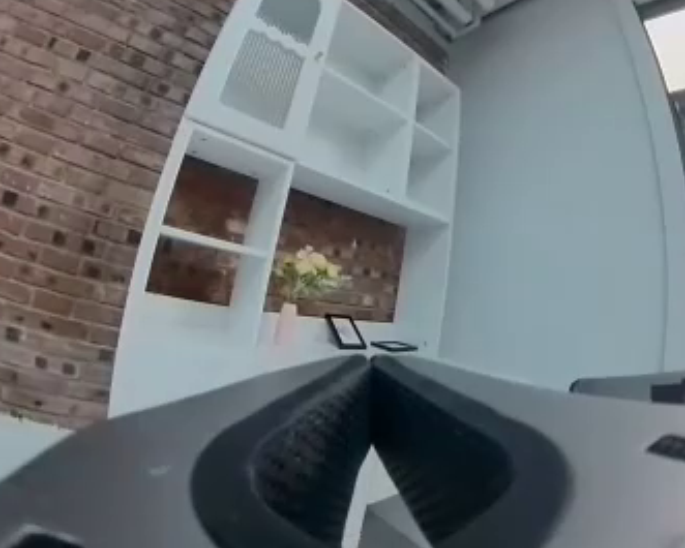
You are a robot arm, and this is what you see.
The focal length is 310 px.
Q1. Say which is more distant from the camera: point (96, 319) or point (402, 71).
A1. Point (402, 71), I'd say.

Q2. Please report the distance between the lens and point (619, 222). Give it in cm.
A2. 88.7 cm or so.

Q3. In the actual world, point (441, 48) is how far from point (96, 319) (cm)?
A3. My estimate is 221.6 cm.

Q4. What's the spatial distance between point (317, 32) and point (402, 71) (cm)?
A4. That's roughly 46.4 cm.

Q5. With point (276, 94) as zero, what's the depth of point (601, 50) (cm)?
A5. It's 19.7 cm deeper.

